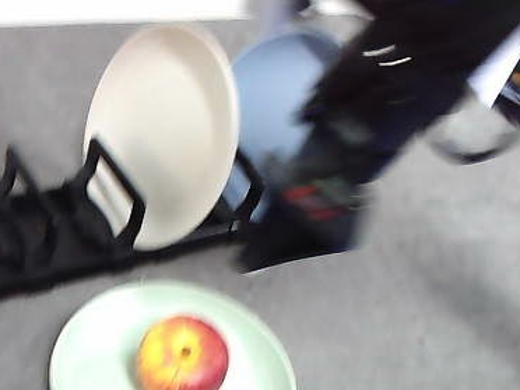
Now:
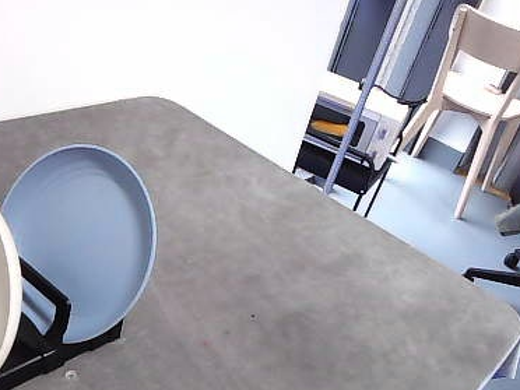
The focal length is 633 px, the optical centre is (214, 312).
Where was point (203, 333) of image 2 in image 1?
[378, 241]
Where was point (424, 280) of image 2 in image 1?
out of view
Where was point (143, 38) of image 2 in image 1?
out of view
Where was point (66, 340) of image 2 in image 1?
[252, 219]
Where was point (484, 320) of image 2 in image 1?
out of view
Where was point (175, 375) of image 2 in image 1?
[346, 272]
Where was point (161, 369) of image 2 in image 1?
[334, 264]
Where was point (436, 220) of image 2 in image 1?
out of view
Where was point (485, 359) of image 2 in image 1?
out of view
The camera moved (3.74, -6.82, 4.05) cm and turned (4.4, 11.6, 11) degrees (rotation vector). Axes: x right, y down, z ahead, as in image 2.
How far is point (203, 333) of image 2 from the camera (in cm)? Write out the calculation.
Match in image 1: (378, 241)
Lens distortion: small
With the camera's turn undone = (378, 241) rotated by (-4.4, -11.6, -11) degrees = (235, 274)
Parallax in y = 274 − 333 = -59 px
Pixels from centre = 274 − 312 = -38 px
Depth = (focal length × move down − pixels from centre × move ahead) / parallax = (633 × (-6.82) − (-38) × 4.05) / (-59) = (-4317.06 − (-153.9)) / (-59) = -4163.16 / (-59) = 70.6 cm
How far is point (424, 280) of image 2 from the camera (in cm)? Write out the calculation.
Match in image 1: out of view, so can't triangulate
Depth by eye ≈ 91.7 cm
